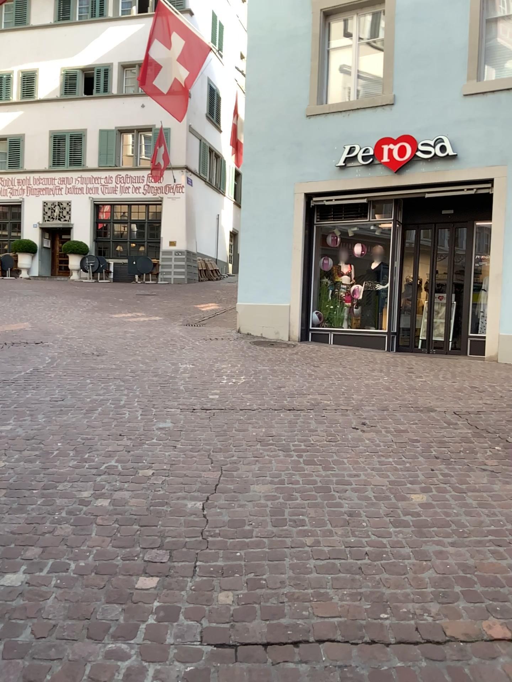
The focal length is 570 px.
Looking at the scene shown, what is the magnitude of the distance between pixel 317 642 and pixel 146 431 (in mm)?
2472

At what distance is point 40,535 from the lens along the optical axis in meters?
2.74

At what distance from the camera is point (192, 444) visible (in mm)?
4016

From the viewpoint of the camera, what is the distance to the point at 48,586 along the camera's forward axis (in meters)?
2.34

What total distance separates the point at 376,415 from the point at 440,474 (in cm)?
125

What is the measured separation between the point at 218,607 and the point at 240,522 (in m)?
0.69

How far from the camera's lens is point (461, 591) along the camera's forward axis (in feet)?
7.70

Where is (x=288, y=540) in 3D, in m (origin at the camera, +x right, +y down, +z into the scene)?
(0.15, 0.98, 2.75)

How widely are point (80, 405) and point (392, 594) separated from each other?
3.27 meters

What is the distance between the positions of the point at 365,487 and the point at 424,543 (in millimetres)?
656

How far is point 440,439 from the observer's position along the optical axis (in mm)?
4156

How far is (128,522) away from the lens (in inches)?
114

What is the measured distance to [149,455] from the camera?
12.4 feet

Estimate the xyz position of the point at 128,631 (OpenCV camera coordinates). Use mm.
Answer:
(-477, 1081, 2090)

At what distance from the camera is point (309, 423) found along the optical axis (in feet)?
14.9

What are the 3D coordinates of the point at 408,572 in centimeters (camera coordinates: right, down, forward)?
(66, 103, 248)

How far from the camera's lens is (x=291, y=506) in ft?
10.2
